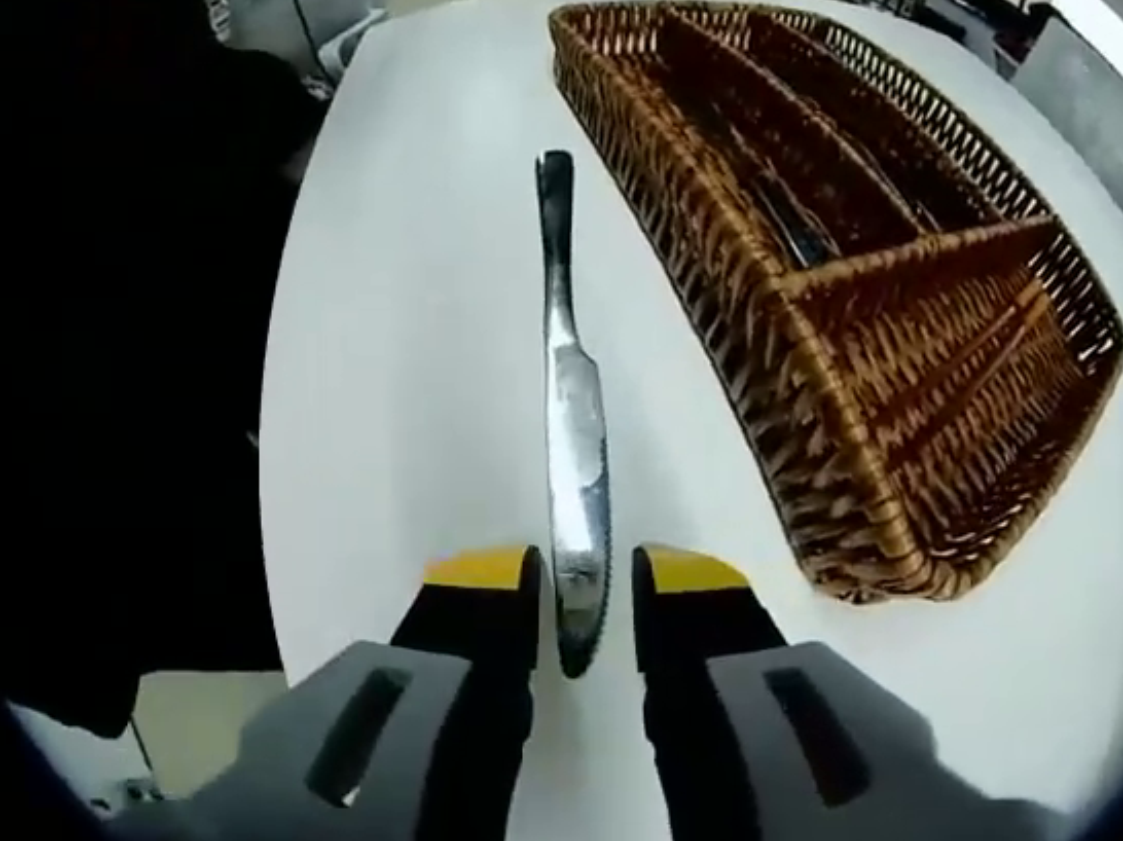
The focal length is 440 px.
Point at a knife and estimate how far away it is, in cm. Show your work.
Pixel: (576, 418)
Opposite edges: (546, 415), (602, 412)
Size in pixels = √((602 − 546)² + (415 − 412)²) = 56 px
Actual size ≈ 1.8 cm
Distance from the camera = focal length × actual size ÷ size in pixels = 440 × 1.8 ÷ 56 = 14.1 cm
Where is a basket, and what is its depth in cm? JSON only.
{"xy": [906, 323], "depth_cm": 14.8}
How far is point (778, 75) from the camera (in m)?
0.250
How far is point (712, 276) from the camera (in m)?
0.135
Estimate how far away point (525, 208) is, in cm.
18.8
